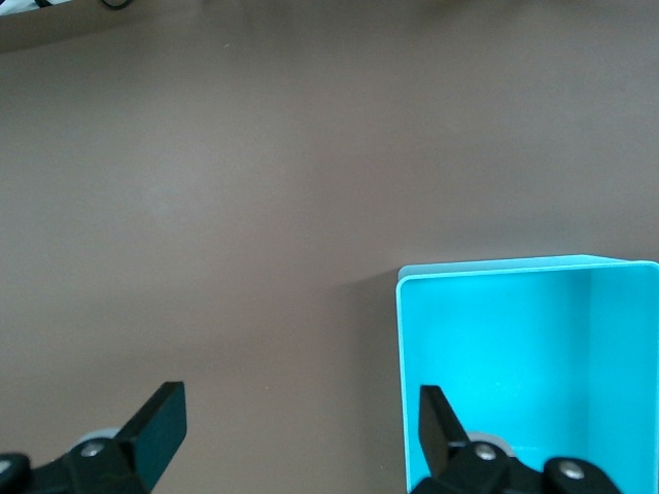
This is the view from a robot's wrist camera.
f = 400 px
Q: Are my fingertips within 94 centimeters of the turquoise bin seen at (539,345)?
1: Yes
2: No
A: 1
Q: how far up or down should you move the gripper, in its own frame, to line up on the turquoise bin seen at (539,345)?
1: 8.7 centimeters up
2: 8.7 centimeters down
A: 2
